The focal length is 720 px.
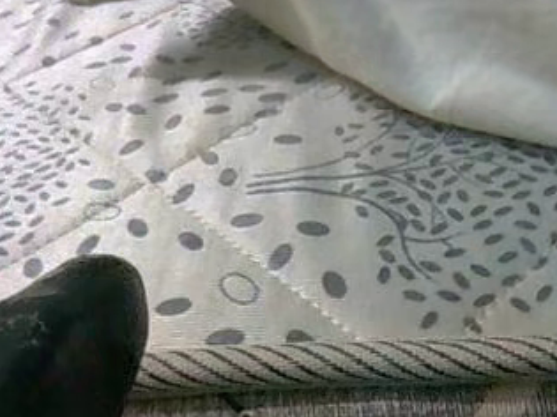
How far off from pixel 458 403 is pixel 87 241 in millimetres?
110

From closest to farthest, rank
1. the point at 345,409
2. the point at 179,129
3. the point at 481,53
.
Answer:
the point at 345,409, the point at 481,53, the point at 179,129

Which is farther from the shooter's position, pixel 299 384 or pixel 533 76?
pixel 533 76

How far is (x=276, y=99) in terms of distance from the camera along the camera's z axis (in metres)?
0.244

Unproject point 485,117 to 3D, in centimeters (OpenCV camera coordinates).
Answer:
(6.1, -2.7, 20.9)

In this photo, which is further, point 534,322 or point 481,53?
point 481,53

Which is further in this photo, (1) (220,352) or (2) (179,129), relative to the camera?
(2) (179,129)

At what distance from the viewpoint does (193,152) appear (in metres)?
0.227

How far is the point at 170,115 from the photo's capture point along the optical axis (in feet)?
0.809

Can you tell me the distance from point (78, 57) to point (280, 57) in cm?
8.4

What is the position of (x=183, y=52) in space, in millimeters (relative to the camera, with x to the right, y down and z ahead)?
(-36, -60, 283)

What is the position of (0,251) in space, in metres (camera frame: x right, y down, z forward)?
(-0.077, 0.012, 0.205)

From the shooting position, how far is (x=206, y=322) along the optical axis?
0.171 meters

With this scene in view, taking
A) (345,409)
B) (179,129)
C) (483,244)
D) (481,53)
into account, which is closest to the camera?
(345,409)

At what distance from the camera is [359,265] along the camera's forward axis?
177 mm

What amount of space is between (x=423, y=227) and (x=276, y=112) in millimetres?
75

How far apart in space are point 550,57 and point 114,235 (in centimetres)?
12.7

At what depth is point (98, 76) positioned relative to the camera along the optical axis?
277mm

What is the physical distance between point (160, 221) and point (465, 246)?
0.084 m

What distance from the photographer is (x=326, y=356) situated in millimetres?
158

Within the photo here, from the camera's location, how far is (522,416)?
0.484 feet

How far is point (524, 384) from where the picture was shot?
149 millimetres
